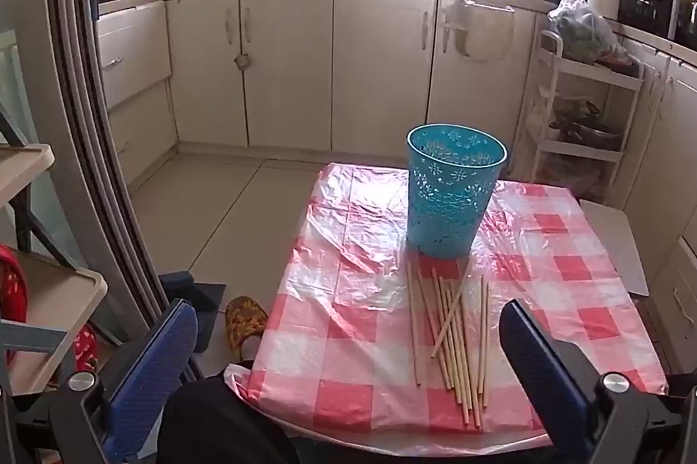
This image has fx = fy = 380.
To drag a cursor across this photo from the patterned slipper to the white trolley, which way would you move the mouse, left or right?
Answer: right
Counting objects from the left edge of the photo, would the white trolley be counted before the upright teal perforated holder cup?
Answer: no
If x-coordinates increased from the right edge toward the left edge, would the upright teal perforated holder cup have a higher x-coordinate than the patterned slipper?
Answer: no
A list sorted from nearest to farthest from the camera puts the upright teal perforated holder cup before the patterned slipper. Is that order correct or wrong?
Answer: correct
